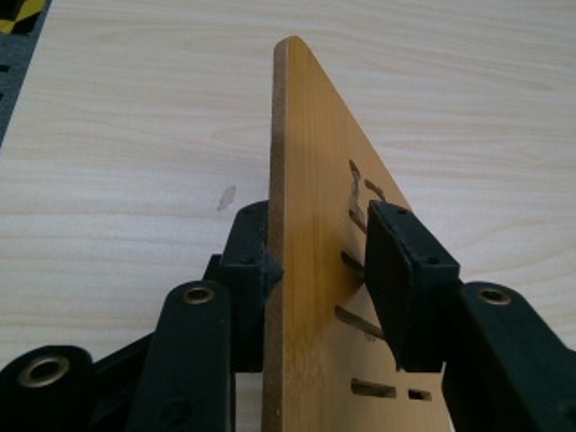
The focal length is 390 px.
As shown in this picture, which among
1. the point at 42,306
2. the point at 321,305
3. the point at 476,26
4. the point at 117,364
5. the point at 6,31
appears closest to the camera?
the point at 117,364

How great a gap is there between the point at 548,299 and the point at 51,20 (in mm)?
326

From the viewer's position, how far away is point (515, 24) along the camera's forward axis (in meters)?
0.318

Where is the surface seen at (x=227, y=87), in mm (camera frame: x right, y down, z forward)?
(-36, -77, 234)

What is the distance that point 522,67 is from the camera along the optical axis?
29.3cm

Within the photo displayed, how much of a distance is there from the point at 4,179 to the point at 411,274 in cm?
19.4

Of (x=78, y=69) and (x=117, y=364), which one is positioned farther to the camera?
(x=78, y=69)

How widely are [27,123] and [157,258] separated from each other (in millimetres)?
102

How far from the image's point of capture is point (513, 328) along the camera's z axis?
0.062 m

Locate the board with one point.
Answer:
(312, 197)

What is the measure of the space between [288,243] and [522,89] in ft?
0.914

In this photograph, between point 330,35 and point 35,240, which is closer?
point 35,240

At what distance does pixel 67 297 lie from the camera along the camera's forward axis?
0.544 feet

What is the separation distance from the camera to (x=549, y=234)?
0.225m

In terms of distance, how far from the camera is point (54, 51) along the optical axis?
0.224 m

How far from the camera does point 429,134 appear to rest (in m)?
0.245

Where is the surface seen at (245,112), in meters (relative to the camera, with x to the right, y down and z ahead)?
(-0.025, -0.060, 0.227)

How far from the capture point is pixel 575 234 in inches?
8.99
